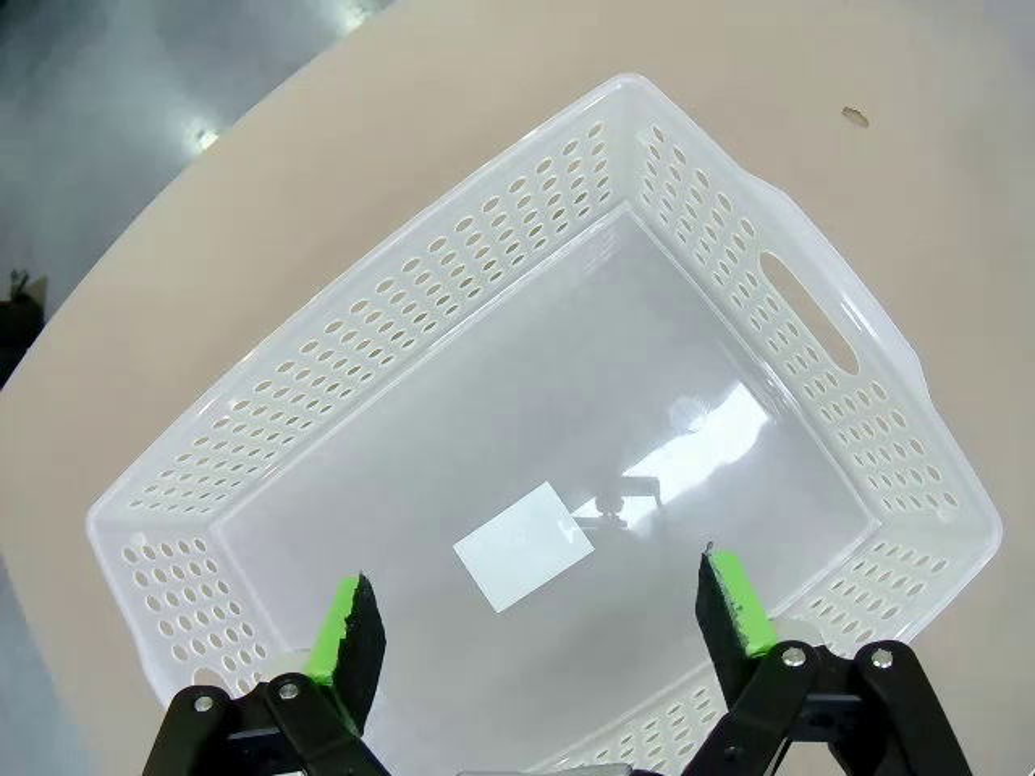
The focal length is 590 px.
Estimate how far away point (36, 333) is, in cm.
131.2
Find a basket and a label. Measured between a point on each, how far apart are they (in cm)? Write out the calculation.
Basket: at (484, 257), depth ≈ 22.8 cm
Label: at (521, 547), depth ≈ 24.1 cm
Offset across the image ≈ 11.9 cm
Depth offset = 24.1 - 22.8 = 1.3 cm
Distance = √(offset across the image² + depth offset²) = √(11.9² + 1.3²) = 12.0 cm
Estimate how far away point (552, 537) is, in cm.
23.9
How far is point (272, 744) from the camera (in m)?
0.081
